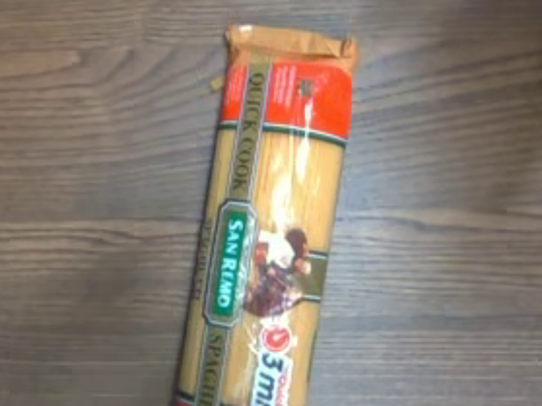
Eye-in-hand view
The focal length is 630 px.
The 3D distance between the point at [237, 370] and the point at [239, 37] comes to 22.2 cm.
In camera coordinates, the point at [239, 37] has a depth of 43.6 cm.
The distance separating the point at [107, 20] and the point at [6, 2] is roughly 7.7 cm.
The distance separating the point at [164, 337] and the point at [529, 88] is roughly 30.6 cm.
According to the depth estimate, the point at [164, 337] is 43.0 cm from the camera.
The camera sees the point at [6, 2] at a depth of 44.2 cm.
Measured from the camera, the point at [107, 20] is 44.6 cm away.
